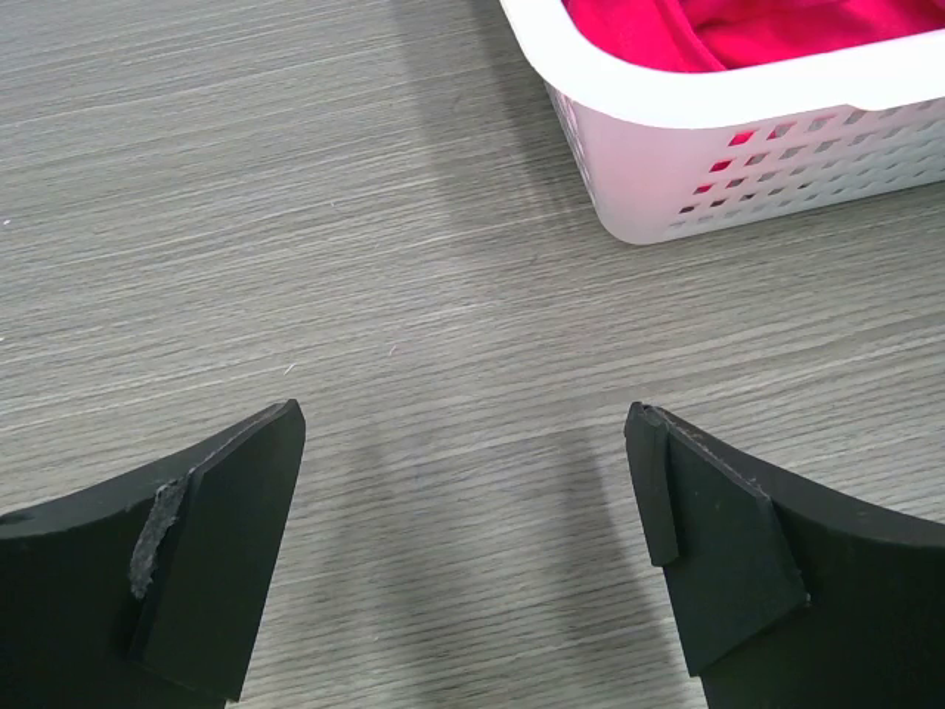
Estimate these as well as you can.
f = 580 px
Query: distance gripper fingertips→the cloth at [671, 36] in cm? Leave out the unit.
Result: 13.3
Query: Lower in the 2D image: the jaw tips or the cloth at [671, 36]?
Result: the jaw tips
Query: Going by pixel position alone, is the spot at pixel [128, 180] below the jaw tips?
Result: no
